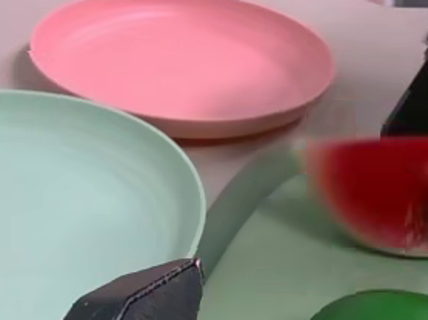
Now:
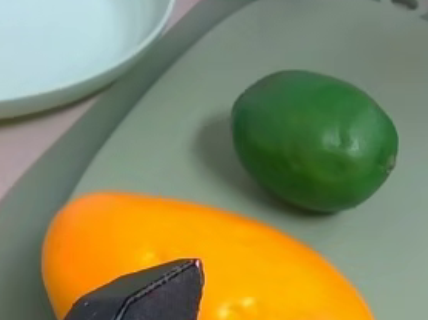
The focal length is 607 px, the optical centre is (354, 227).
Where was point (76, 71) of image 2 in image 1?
hidden
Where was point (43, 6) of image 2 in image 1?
[61, 219]
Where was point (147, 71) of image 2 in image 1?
hidden
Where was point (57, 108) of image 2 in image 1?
out of view
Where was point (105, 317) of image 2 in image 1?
on the gripper
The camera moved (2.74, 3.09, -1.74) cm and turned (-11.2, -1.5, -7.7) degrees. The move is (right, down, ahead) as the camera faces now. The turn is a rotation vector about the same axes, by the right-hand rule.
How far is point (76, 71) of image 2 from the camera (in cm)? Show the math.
Same point in image 1: hidden, so can't triangulate
Depth by eye ~ 25.2 cm
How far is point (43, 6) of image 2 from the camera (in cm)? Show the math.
Same point in image 1: (61, 219)
Lens distortion: too large to triangulate
Depth by eye ~ 27.5 cm
